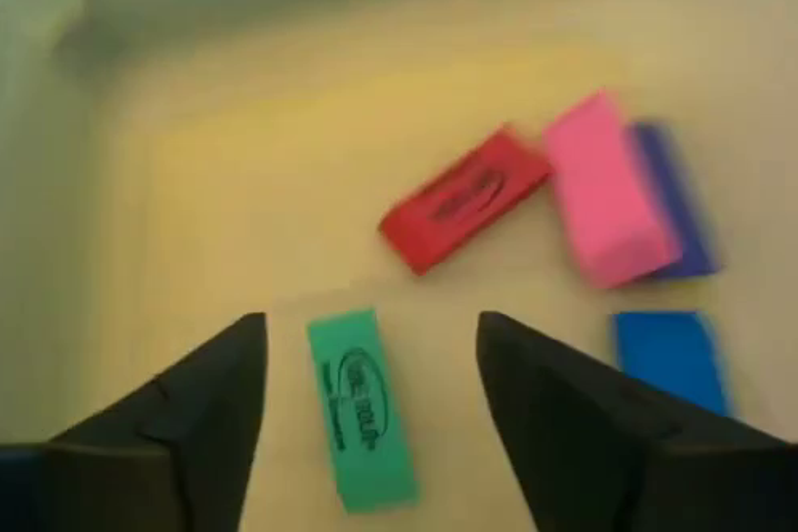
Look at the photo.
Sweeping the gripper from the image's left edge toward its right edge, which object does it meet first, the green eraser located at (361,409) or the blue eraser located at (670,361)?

The green eraser.

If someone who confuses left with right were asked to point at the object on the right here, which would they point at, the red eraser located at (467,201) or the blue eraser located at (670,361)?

The red eraser.

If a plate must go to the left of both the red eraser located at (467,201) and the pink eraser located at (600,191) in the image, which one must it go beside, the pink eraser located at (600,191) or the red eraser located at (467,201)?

The red eraser.

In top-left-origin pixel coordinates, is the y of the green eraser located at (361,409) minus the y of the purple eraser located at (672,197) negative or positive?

Positive.

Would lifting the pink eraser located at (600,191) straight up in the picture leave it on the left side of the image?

No.

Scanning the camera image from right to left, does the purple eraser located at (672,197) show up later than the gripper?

No.

